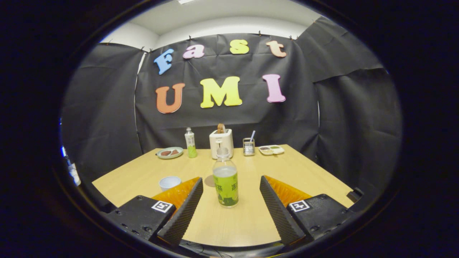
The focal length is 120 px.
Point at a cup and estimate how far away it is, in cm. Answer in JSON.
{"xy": [169, 182], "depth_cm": 28.5}
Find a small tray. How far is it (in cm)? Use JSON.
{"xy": [268, 149], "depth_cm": 72.5}
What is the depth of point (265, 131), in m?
0.92
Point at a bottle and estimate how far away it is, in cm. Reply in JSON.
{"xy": [223, 169], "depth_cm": 24.3}
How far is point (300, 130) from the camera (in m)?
0.90
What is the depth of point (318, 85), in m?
0.74
